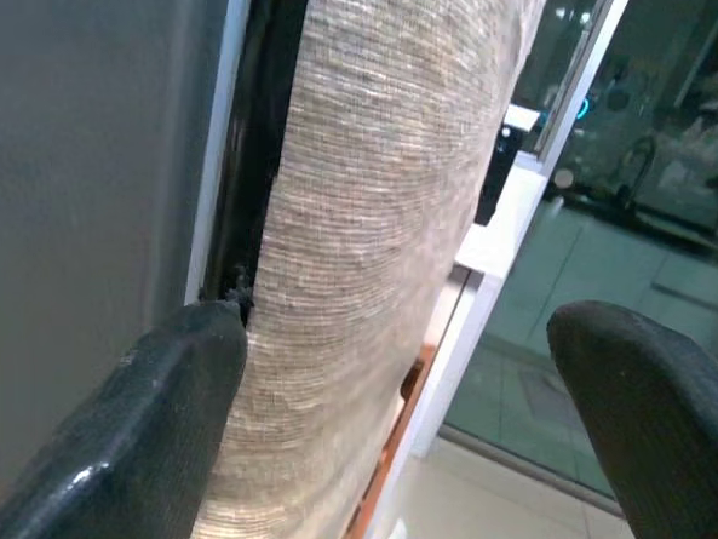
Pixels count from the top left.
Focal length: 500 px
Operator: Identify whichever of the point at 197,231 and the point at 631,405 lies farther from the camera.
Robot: the point at 197,231
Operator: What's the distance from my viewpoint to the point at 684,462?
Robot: 6.1 centimetres
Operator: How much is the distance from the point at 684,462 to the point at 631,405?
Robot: 1.2 centimetres
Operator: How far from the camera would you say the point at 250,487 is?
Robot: 13.6 centimetres
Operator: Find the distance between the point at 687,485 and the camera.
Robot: 6.1 centimetres
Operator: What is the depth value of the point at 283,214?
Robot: 10.0 centimetres
